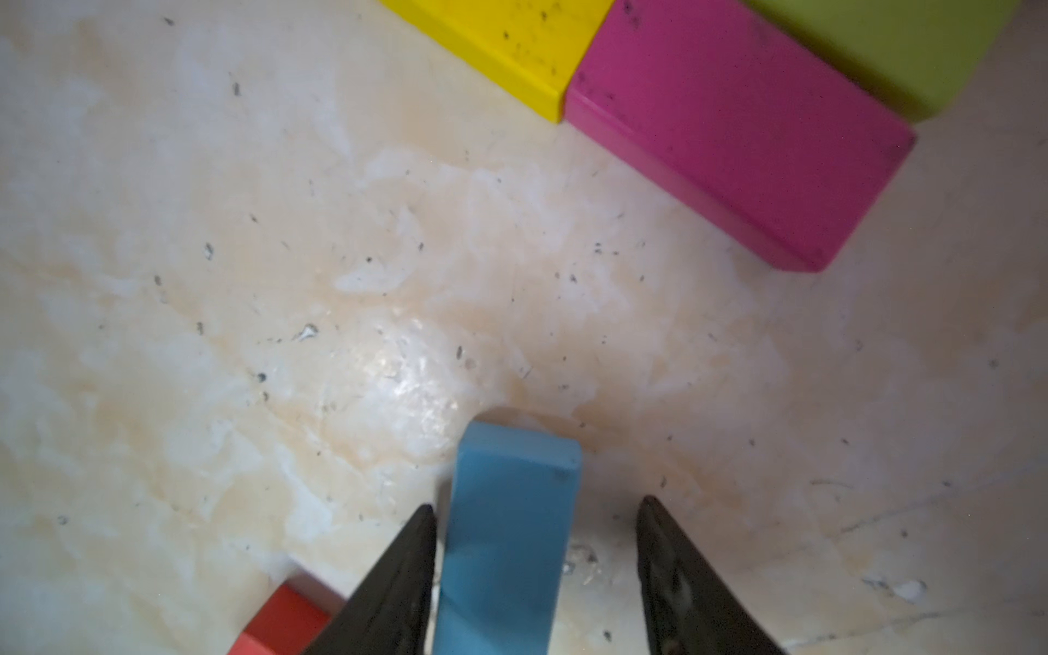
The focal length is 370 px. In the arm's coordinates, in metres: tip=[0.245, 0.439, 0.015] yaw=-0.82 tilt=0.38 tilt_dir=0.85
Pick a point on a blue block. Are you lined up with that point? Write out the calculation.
Blue block: at (510, 532)
Spot straight below the gripper: (527, 533)
Error right in the picture ~ -0.004 m
Error up in the picture ~ 0.008 m
Picture right, in the arm's axes = (cos(yaw), sin(yaw)) = (cos(-0.82), sin(-0.82)) = (0.682, -0.731)
Picture up, in the arm's axes = (-sin(yaw), cos(yaw)) = (0.731, 0.682)
Move = error right * picture right + error up * picture up = -0.004 * (0.682, -0.731) + 0.008 * (0.731, 0.682) = (0.003, 0.008) m
Goal = tip + move = (0.245, 0.439) + (0.003, 0.008) = (0.248, 0.447) m
Distance to move = sqrt(0.003**2 + 0.008**2) = 0.009 m
Lined up (within 0.02 m)? 0.009 < 0.02, so yes
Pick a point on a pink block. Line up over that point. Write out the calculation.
Pink block: at (736, 130)
Spot straight below the gripper: (527, 533)
Error right in the picture ~ 0.039 m
Error up in the picture ~ 0.088 m
Picture right, in the arm's axes = (cos(yaw), sin(yaw)) = (cos(-0.82), sin(-0.82)) = (0.682, -0.731)
Picture up, in the arm's axes = (-sin(yaw), cos(yaw)) = (0.731, 0.682)
Move = error right * picture right + error up * picture up = 0.039 * (0.682, -0.731) + 0.088 * (0.731, 0.682) = (0.091, 0.032) m
Goal = tip + move = (0.245, 0.439) + (0.091, 0.032) = (0.336, 0.471) m
Distance to move = sqrt(0.091**2 + 0.032**2) = 0.096 m
Already lined up (within 0.02 m)? 0.096 >= 0.02, so no
